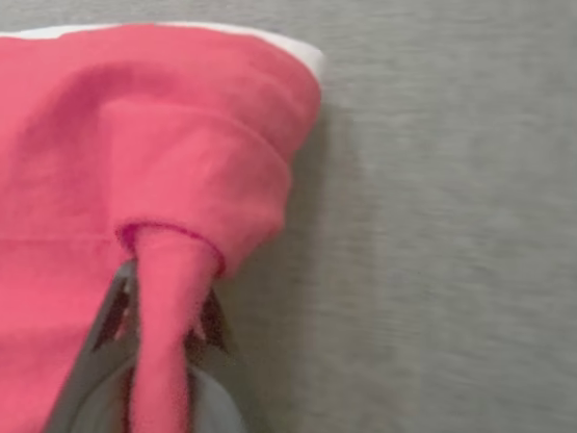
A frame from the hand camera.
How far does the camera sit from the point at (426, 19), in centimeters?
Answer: 18.3
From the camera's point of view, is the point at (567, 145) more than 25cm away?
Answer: No.
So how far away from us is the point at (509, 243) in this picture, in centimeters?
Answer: 14.7
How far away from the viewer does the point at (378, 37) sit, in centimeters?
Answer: 18.0
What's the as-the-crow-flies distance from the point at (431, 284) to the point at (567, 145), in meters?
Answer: 0.054
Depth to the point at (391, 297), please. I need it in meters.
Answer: 0.142
